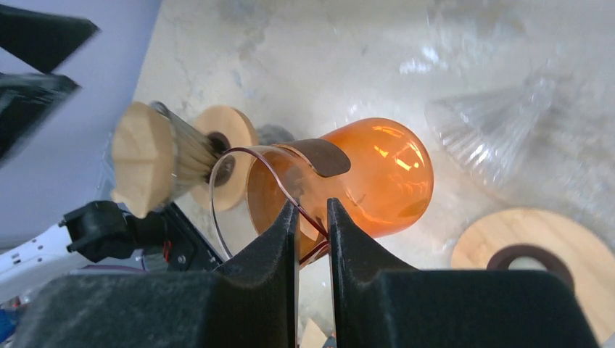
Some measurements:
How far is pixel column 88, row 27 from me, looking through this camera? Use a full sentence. The camera sees pixel column 88, row 27 at a depth of 28.4cm.
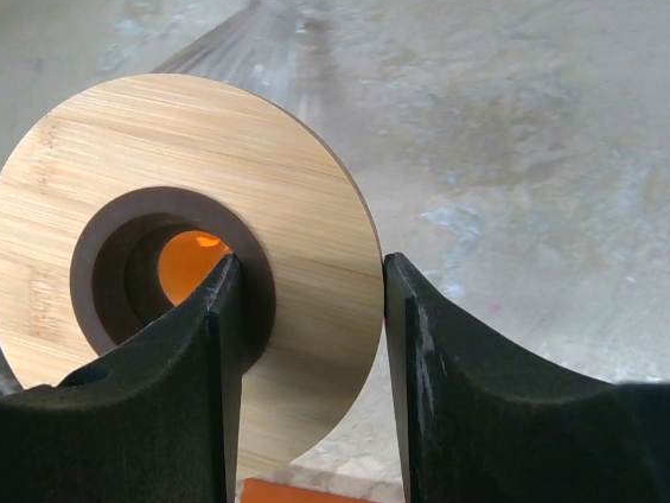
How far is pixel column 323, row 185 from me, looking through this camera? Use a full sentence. The camera sees pixel column 323, row 185 at a depth of 13.1cm.
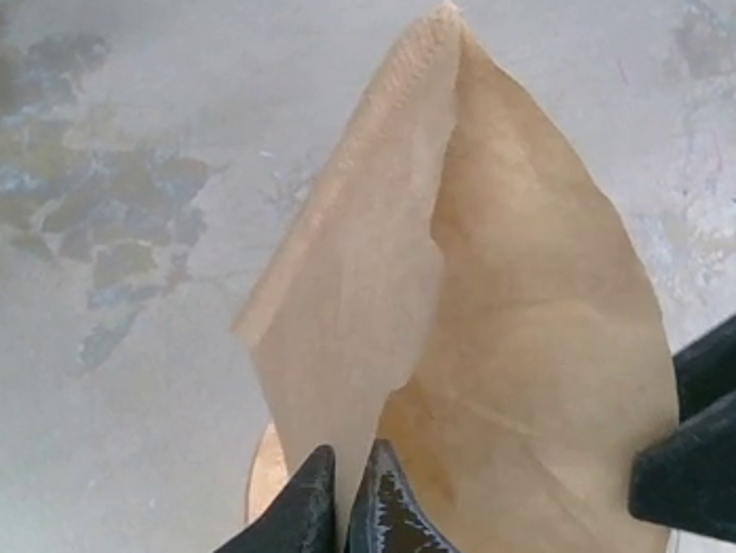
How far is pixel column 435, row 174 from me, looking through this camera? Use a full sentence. The camera sees pixel column 435, row 174 at a depth of 13.3cm.
